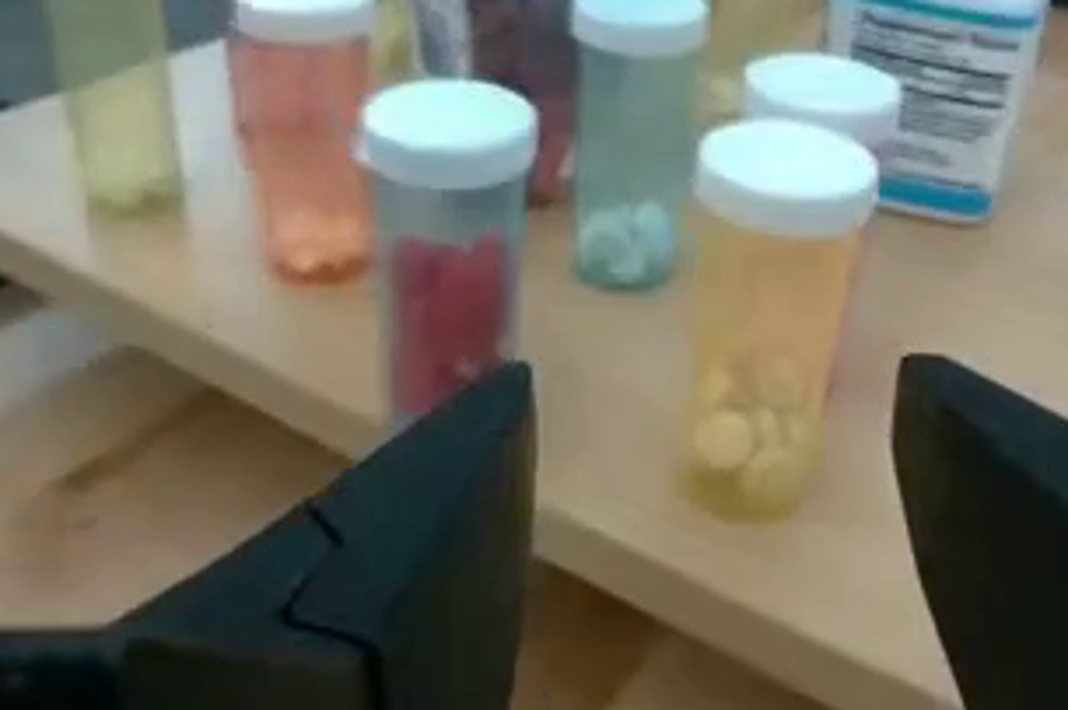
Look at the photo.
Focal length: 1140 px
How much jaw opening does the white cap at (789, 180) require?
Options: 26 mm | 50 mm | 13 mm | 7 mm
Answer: 26 mm
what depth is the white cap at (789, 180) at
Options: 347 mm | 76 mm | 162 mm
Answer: 162 mm
